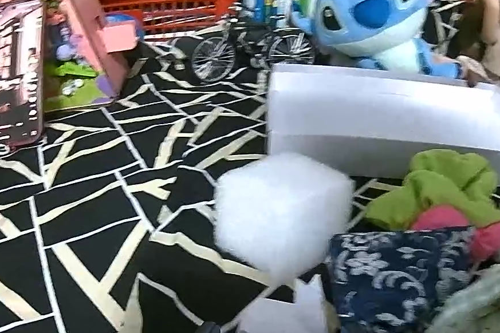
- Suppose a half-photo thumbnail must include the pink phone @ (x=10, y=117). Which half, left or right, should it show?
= left
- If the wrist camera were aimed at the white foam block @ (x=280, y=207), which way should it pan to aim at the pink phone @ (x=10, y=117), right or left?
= left
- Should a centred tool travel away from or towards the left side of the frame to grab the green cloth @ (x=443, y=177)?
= away from
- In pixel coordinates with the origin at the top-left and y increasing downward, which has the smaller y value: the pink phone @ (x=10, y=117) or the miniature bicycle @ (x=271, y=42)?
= the miniature bicycle
